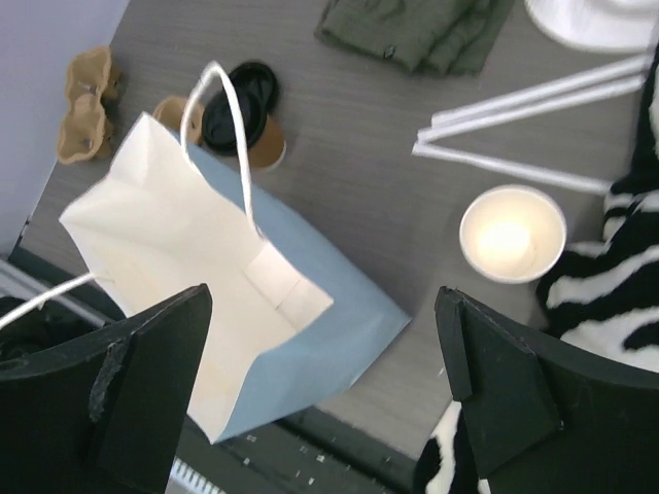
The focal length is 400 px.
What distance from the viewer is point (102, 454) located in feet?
0.265

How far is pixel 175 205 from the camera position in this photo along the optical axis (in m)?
0.361

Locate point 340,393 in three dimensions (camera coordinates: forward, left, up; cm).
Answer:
(47.5, -1.1, -17.3)

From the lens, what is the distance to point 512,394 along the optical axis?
92 millimetres

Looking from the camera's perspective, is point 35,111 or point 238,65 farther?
point 35,111

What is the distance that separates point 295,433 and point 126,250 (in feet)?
0.995

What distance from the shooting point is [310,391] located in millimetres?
333

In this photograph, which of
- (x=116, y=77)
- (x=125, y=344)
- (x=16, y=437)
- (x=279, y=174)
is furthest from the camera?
(x=116, y=77)

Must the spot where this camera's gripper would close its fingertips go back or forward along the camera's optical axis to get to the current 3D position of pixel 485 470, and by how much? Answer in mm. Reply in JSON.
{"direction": "back", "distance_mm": 42}

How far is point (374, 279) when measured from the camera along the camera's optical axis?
489mm

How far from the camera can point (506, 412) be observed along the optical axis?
95 mm

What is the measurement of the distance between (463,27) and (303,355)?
443 mm

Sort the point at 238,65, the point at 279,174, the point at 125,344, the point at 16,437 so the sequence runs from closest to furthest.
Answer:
the point at 16,437 < the point at 125,344 < the point at 279,174 < the point at 238,65

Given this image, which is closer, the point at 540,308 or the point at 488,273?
the point at 488,273

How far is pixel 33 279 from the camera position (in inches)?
27.18

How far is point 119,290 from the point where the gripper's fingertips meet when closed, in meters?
0.203

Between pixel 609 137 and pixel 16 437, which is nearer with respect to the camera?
pixel 16 437

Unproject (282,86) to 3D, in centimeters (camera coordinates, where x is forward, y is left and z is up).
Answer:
(59.3, 7.1, 23.6)

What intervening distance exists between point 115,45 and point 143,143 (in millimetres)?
583

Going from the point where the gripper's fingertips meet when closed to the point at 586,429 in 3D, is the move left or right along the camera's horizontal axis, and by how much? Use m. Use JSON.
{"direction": "right", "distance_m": 0.045}

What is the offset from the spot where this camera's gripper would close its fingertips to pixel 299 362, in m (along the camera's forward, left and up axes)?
(0.121, 0.019, -0.060)

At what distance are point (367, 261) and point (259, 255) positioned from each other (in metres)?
0.148

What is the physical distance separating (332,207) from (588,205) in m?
0.292

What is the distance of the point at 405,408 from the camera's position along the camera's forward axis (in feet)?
1.471

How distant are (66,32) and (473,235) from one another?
2.600 feet

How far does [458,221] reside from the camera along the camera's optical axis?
18.50 inches

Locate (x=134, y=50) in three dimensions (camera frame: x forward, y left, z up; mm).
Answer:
(721, 355, 354)
